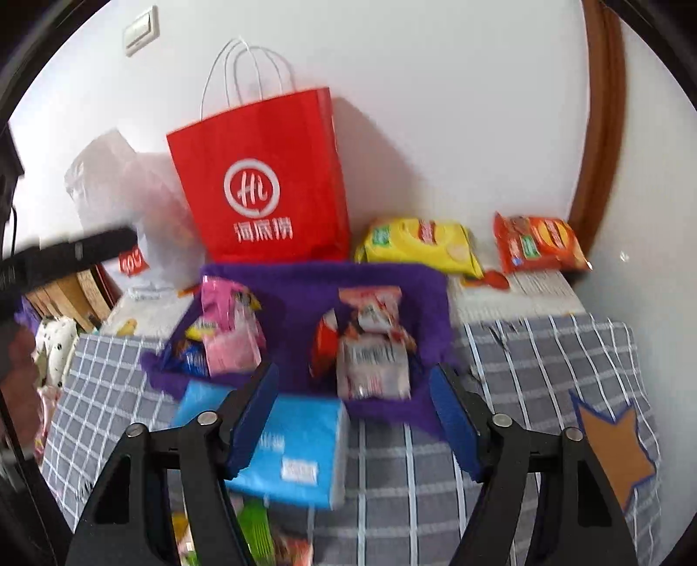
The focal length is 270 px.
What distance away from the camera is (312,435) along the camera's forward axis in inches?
7.00

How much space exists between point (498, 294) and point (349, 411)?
27.2cm

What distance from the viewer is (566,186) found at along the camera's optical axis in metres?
0.36

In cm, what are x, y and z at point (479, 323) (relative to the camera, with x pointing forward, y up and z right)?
(30.2, -3.4, 15.4)

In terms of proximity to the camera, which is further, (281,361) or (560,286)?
(560,286)

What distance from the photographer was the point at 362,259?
0.39 m

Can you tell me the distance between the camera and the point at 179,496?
17.1 centimetres

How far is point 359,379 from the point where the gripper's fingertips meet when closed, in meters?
0.12

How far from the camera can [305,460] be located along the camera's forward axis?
0.16 m

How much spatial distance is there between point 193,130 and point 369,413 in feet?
1.28

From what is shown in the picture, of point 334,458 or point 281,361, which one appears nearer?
point 334,458

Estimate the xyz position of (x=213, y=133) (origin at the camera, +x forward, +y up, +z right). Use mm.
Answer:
(261, 207, -179)

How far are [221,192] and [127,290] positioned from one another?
1.090 ft

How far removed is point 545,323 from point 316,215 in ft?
1.11

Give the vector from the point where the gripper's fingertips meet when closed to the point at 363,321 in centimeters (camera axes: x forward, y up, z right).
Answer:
(14.2, 1.0, 0.9)

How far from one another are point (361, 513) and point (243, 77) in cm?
55.3

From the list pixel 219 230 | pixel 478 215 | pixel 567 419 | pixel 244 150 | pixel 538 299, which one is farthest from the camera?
pixel 478 215

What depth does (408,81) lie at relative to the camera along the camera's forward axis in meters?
0.29

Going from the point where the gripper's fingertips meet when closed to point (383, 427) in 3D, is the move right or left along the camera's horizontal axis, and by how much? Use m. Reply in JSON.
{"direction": "right", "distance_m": 0.026}

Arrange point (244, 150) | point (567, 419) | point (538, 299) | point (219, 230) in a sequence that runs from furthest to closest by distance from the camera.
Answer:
point (219, 230) > point (538, 299) > point (244, 150) > point (567, 419)

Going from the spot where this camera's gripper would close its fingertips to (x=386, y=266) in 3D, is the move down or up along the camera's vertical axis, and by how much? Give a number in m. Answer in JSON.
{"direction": "up", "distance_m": 0.077}

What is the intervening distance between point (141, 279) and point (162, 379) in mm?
254

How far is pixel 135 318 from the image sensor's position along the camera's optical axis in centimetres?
38.0

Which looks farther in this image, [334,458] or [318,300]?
[318,300]

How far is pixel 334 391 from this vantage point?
26.2 centimetres

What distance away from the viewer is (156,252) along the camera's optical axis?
0.35 meters

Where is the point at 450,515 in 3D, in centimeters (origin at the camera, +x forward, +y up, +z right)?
(15.8, -18.4, 8.1)
